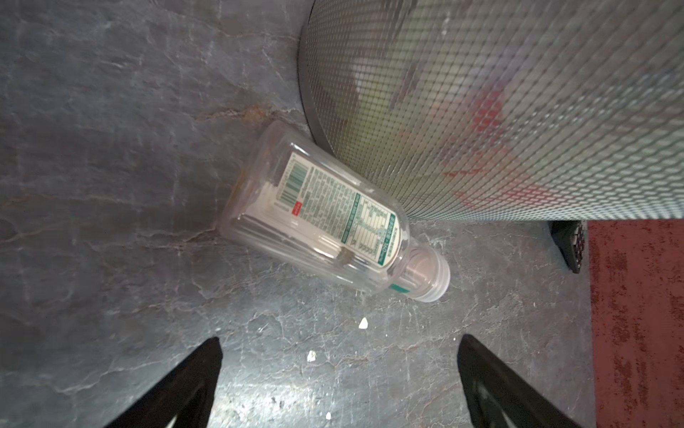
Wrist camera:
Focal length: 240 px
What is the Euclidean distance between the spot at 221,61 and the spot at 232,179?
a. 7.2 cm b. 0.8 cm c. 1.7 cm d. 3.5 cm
a
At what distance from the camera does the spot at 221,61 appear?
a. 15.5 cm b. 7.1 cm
a
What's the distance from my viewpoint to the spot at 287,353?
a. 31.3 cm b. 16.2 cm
b
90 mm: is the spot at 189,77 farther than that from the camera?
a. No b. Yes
b
